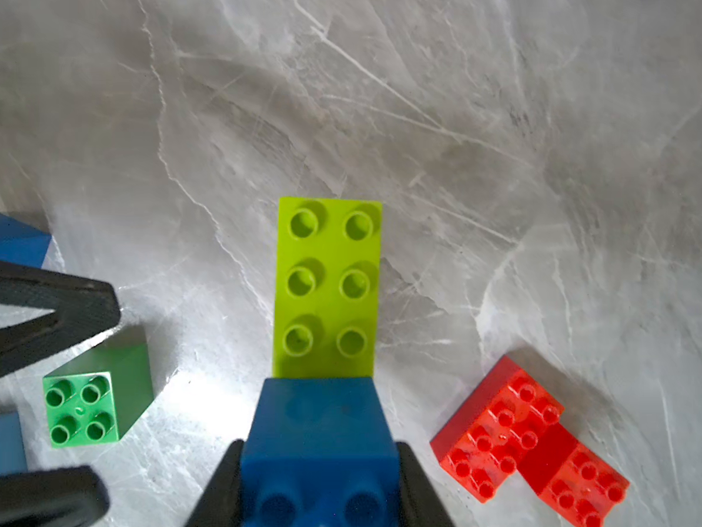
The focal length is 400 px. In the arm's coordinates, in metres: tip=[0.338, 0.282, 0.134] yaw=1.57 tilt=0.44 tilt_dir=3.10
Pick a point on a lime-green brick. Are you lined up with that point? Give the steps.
Lime-green brick: pixel (329, 284)
Spot straight below the gripper: (322, 465)
Error right in the picture ≈ 0.003 m
Error up in the picture ≈ 0.038 m
Picture right, in the arm's axes = (cos(yaw), sin(yaw)) = (cos(1.57), sin(1.57)) = (0.001, 1.000)
Picture up, in the arm's axes = (-sin(yaw), cos(yaw)) = (-1.000, 0.001)
Move = error right × picture right + error up × picture up = 0.003 × (0.001, 1.000) + 0.038 × (-1.000, 0.001) = (-0.038, 0.003) m
Goal = tip + move = (0.338, 0.282) + (-0.038, 0.003) = (0.300, 0.285) m
Length of the move = √((-0.038)² + 0.003²) = 0.038 m
Lined up (within 0.02 m)? 0.038 ≥ 0.02, so no
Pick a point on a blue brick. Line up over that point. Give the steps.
Blue brick: pixel (316, 412)
Spot straight below the gripper: (322, 465)
Error right in the picture ≈ -0.001 m
Error up in the picture ≈ 0.012 m
Picture right, in the arm's axes = (cos(yaw), sin(yaw)) = (cos(1.57), sin(1.57)) = (0.001, 1.000)
Picture up, in the arm's axes = (-sin(yaw), cos(yaw)) = (-1.000, 0.001)
Move = error right × picture right + error up × picture up = -0.001 × (0.001, 1.000) + 0.012 × (-1.000, 0.001) = (-0.012, -0.001) m
Goal = tip + move = (0.338, 0.282) + (-0.012, -0.001) = (0.326, 0.281) m
Length of the move = √((-0.012)² + (-0.001)²) = 0.012 m
Lined up before the move (within 0.02 m)? 0.012 < 0.02, so yes
